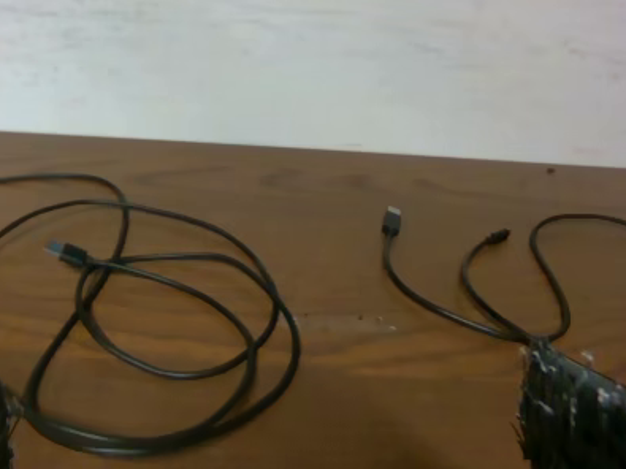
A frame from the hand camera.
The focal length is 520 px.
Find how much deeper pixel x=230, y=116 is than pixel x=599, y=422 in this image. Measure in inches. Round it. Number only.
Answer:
20
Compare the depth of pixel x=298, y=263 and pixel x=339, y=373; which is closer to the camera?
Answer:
pixel x=339, y=373
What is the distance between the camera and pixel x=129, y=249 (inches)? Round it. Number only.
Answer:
16
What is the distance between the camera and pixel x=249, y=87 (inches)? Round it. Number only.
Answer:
23
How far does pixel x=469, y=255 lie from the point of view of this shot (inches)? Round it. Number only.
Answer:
18
